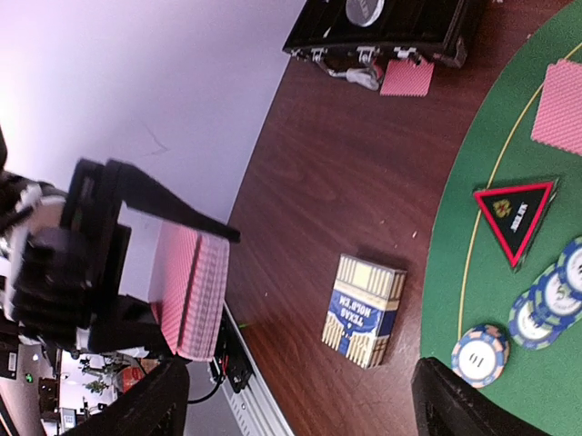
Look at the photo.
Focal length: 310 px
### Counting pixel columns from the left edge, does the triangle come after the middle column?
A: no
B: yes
B

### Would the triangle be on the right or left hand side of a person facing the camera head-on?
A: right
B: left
B

